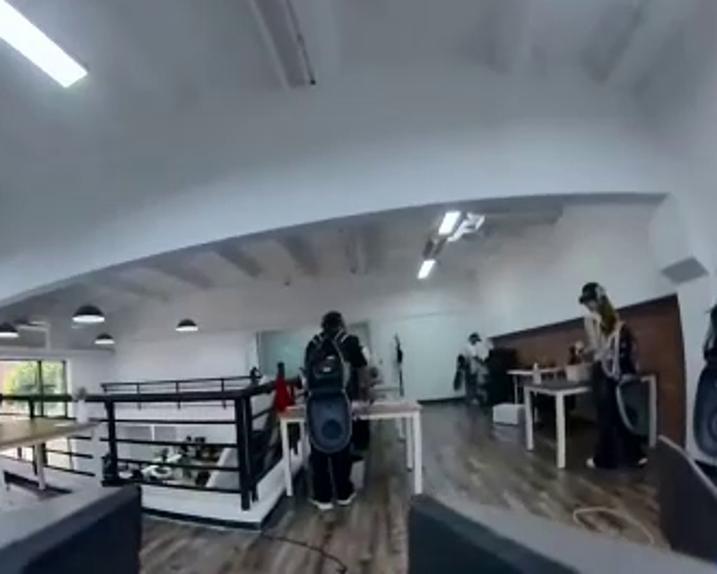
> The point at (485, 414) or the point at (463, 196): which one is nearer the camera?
It looks like the point at (463, 196) is nearer.
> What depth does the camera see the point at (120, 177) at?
That's 266 centimetres.
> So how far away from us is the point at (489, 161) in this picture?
Its depth is about 245 centimetres.
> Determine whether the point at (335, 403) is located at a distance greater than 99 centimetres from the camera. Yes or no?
Yes.
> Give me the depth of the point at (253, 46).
Estimated at 232 centimetres.
